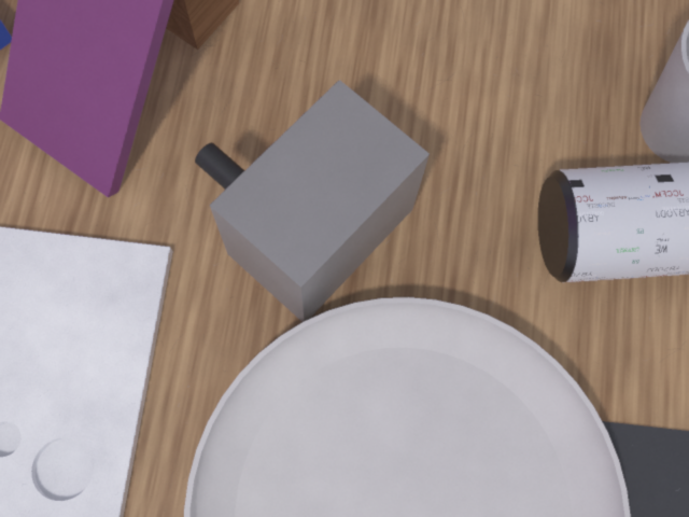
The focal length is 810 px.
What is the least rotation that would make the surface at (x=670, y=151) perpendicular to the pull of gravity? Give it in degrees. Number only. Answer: 83
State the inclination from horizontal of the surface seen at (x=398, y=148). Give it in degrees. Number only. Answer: 0
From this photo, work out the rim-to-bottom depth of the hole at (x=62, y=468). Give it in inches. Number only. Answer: 0.3
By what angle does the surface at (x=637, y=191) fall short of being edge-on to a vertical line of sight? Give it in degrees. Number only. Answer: 77
